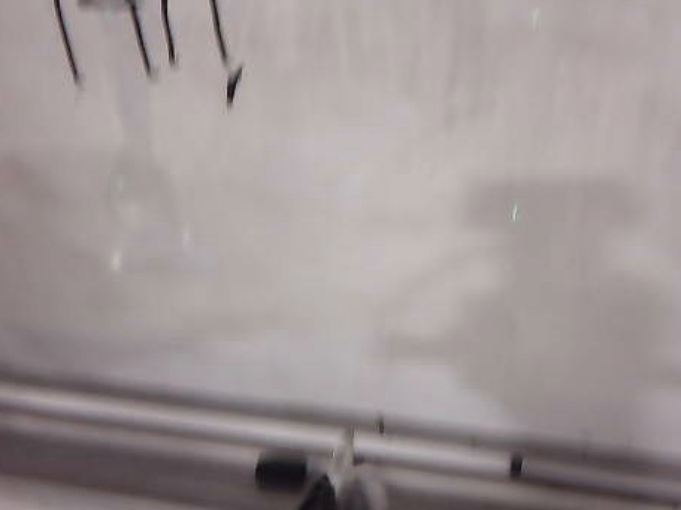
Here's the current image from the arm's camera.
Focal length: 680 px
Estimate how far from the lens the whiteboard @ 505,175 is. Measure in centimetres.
approx. 34.5 centimetres
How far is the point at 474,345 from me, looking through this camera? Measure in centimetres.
approx. 41.6 centimetres
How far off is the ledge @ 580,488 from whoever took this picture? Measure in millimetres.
approx. 440 millimetres
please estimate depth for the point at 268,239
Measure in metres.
approx. 0.413 metres
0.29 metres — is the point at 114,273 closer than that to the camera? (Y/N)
N
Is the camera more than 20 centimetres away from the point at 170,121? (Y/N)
Y
